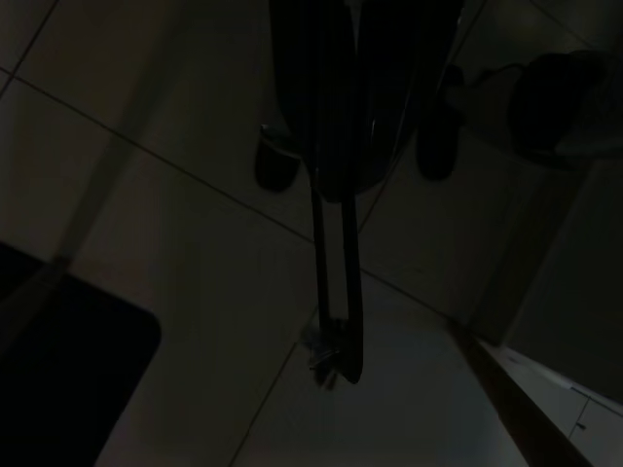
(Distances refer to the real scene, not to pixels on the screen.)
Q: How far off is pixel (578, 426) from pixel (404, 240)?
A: 50.5cm
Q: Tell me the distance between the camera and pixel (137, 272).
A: 69.0cm
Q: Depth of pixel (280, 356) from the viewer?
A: 68.4cm
